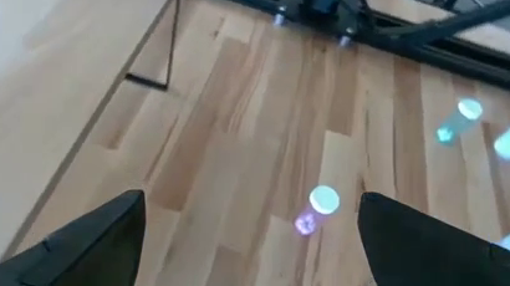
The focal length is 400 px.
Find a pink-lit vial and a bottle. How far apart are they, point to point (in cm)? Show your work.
Pink-lit vial: pixel (325, 199), depth ≈ 37.2 cm
Bottle: pixel (465, 115), depth ≈ 48.6 cm
Offset in the image plane ≈ 21.8 cm
Depth offset = 48.6 − 37.2 = 11.4 cm
Straight-line distance = √(offset in the image plane² + depth offset²) = √(21.8² + 11.4²) = 24.6 cm
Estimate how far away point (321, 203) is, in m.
0.370
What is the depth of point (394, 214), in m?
0.090
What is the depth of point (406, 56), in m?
0.627
